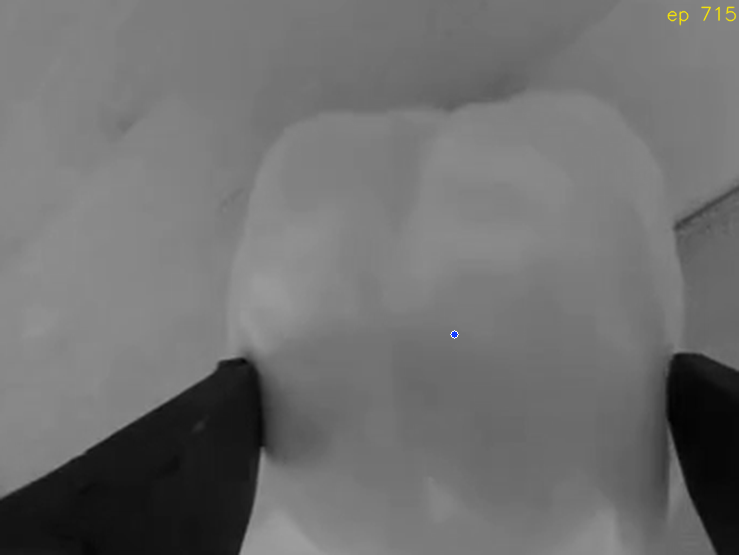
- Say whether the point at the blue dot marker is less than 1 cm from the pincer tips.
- no
